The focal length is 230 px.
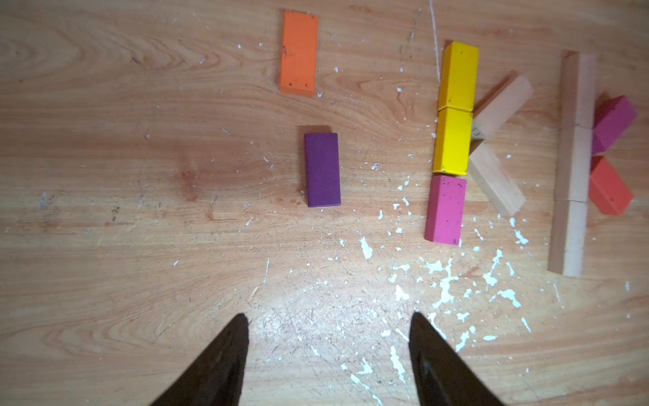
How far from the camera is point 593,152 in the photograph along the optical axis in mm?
256

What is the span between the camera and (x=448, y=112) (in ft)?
0.715

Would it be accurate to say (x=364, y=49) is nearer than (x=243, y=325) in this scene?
No

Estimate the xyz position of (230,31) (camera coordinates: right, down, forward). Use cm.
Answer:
(-8.4, -13.2, 19.5)

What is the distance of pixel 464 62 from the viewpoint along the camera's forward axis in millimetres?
220

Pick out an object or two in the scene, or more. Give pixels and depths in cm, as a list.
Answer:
- tabletop [105,140]: 18.0 cm
- purple block [322,170]: 19.4 cm
- orange block [298,53]: 19.2 cm

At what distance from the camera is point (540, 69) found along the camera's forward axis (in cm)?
25.0

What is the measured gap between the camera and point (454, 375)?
0.214ft

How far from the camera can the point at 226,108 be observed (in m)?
0.195

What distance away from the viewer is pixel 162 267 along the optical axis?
0.613 feet

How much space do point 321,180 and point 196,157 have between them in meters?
0.107

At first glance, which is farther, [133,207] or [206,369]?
[133,207]

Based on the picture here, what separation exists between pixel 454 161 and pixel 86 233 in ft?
1.044

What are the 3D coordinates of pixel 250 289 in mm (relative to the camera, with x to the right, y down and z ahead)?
(-68, 76, 199)

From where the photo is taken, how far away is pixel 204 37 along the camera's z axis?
0.629 feet

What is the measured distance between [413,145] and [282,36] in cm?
15.4

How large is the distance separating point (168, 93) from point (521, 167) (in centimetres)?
35.0

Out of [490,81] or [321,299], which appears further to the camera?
[490,81]
